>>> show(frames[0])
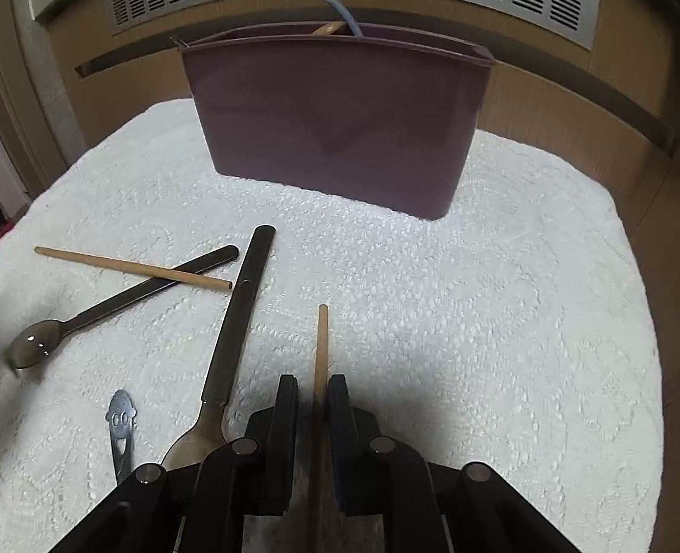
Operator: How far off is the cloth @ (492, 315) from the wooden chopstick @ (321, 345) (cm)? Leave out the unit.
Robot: 8.7
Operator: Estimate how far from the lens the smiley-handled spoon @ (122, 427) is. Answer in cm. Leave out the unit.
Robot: 10.3
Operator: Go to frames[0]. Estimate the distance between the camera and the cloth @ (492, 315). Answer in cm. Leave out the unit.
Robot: 14.6
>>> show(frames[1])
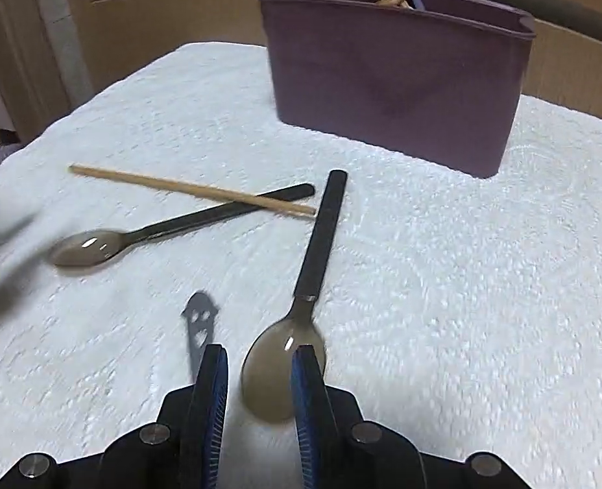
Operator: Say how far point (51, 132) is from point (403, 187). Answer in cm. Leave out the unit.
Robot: 33.2
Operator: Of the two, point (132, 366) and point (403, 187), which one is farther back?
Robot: point (403, 187)
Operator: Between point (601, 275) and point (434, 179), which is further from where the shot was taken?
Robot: point (434, 179)
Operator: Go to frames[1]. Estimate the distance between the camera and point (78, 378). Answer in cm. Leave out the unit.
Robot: 15.7
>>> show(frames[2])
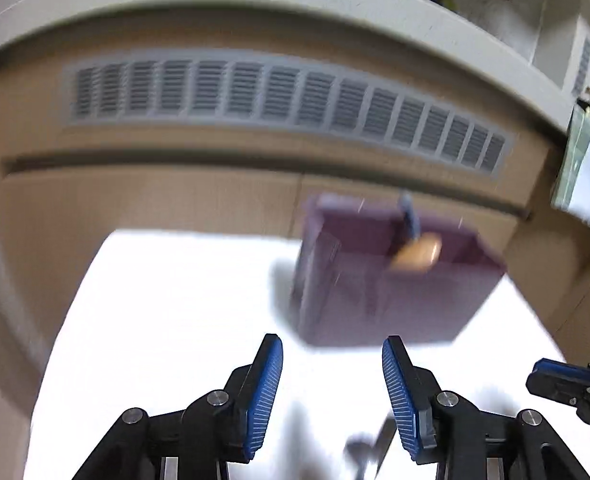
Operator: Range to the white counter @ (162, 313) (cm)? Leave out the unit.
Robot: 24.4
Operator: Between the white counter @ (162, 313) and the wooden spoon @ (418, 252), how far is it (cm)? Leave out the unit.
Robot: 23.0
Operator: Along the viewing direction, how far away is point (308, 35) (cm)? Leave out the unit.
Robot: 24.4
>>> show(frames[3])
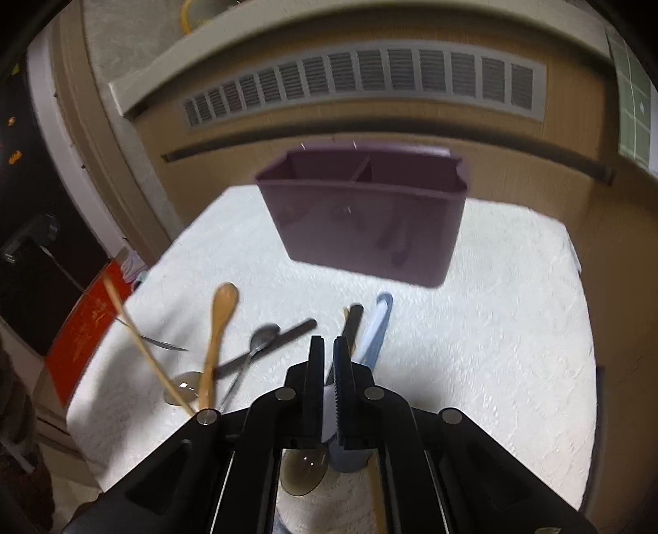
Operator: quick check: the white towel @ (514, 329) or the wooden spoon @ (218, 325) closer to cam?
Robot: white towel
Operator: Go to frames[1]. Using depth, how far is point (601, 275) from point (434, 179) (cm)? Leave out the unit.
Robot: 12.5
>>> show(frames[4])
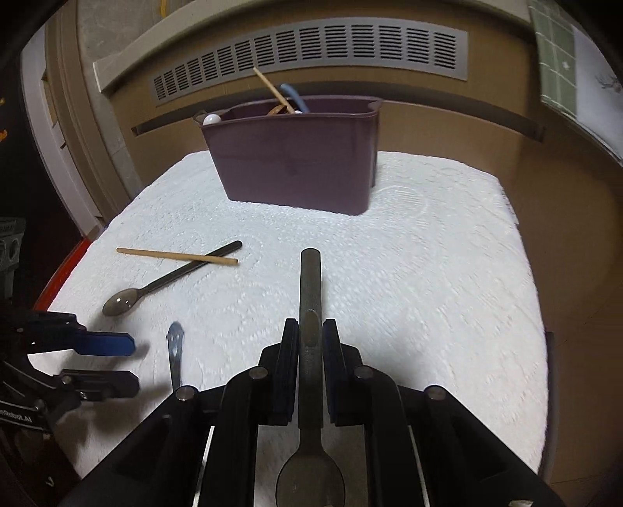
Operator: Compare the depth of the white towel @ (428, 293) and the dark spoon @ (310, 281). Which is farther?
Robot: white towel
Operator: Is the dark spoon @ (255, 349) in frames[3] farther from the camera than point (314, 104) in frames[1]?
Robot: no
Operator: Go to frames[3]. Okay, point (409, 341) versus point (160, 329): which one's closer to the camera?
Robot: point (409, 341)
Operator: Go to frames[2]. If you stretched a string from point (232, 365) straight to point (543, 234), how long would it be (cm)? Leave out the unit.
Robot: 60.4
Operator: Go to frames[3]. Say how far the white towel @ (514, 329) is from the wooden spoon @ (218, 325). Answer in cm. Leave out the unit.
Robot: 28.5
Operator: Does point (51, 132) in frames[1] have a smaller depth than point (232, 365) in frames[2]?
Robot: no
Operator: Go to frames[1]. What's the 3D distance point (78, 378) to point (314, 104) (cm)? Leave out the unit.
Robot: 23.4
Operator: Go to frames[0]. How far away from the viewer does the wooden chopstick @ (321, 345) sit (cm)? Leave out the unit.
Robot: 13.4
